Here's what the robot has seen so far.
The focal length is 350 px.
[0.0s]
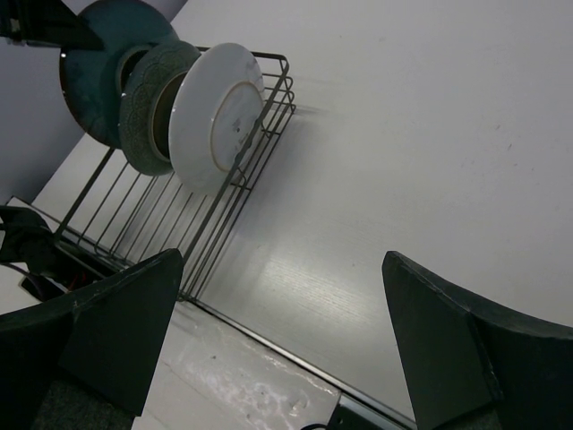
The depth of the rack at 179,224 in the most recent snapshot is 59.2 cm.
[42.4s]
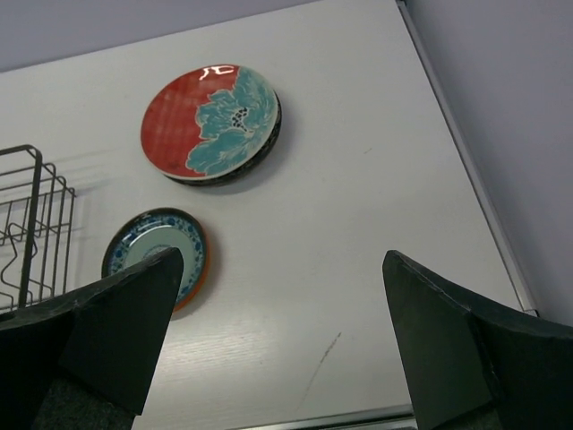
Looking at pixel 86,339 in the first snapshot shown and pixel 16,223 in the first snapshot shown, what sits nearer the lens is pixel 86,339 in the first snapshot shown.
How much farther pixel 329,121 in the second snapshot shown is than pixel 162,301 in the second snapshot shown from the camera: 42.3 cm.
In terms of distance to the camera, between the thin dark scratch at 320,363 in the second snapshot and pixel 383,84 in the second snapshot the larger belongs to pixel 383,84 in the second snapshot.
